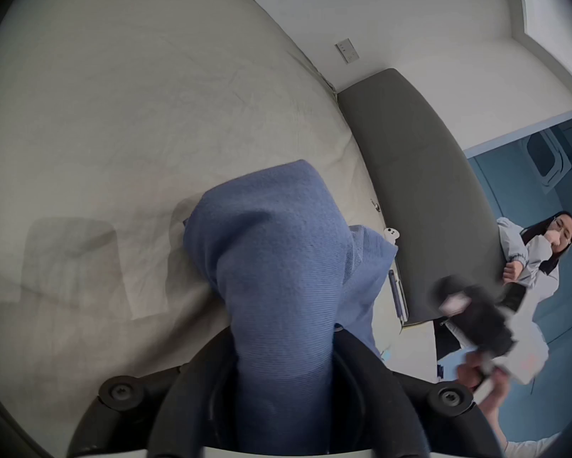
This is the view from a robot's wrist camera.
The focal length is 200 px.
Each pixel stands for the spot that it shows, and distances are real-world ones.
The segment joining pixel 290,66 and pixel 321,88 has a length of 16.7 in.
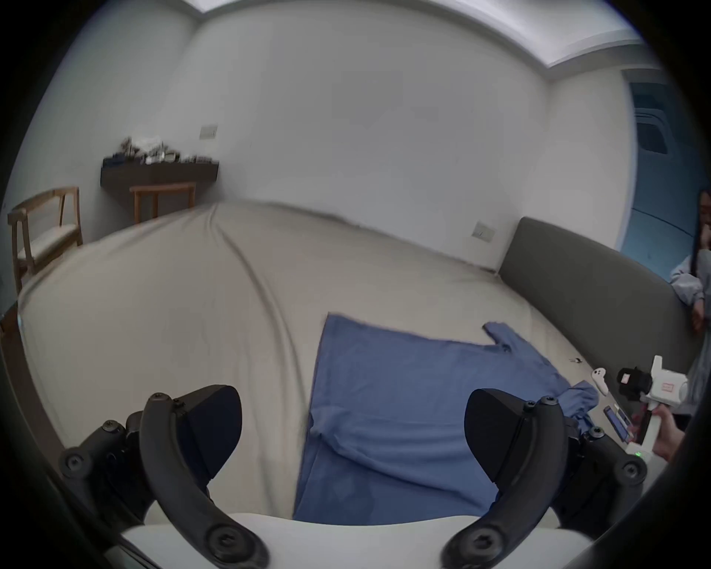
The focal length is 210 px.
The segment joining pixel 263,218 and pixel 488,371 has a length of 46.4 in.
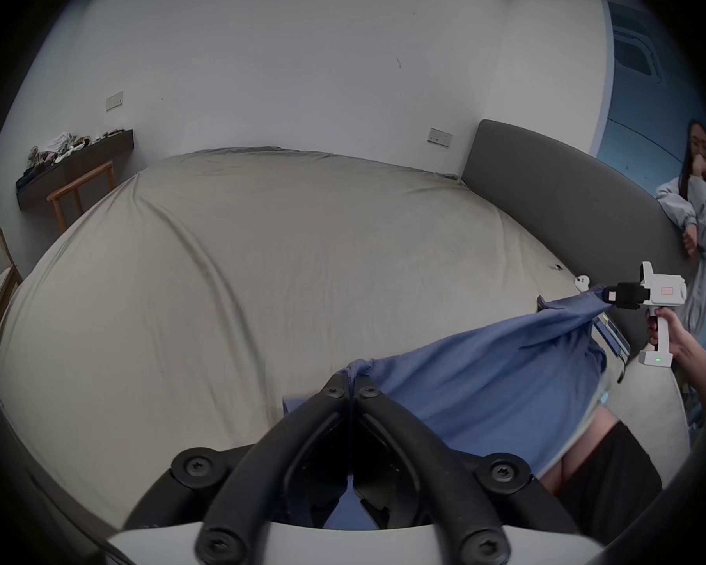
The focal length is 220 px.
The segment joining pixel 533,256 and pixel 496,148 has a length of 31.5 in.
